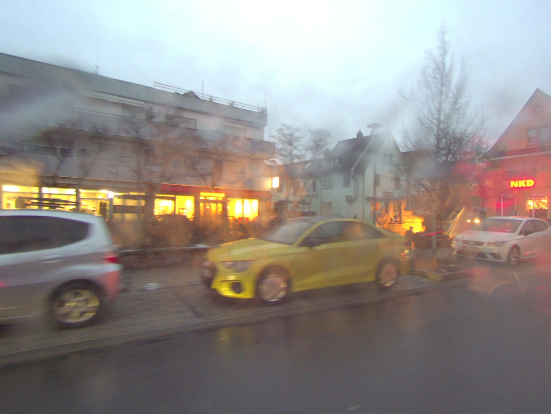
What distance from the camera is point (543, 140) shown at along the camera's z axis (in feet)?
104

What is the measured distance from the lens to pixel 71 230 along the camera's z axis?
4587mm

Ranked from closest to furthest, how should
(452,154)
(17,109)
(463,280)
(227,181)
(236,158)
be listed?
(463,280), (452,154), (17,109), (227,181), (236,158)

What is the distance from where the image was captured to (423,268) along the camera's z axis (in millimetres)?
8293

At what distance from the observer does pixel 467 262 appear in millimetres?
9081

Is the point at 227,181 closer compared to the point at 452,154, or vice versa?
the point at 452,154

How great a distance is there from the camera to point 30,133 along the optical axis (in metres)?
21.0

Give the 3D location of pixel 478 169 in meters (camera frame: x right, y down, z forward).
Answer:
(12.25, -2.19, 20.27)

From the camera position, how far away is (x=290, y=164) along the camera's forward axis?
12.5 metres

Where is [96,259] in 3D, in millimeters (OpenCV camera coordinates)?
(-2426, 689, 4643)

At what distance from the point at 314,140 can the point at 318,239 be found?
277 inches

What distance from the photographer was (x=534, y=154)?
32041mm

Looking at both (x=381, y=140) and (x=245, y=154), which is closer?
(x=245, y=154)

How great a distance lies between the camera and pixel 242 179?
27.7m

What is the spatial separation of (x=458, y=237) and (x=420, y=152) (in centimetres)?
313

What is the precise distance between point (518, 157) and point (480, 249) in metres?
29.8

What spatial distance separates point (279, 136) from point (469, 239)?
699 centimetres

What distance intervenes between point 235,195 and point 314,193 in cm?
1652

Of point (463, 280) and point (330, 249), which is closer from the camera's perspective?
point (330, 249)

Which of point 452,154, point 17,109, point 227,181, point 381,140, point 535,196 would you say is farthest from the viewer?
point 381,140

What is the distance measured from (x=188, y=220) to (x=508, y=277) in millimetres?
9940

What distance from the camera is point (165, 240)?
10.2 m

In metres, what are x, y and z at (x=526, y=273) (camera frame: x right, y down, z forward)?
(7.87, 2.01, 10.50)
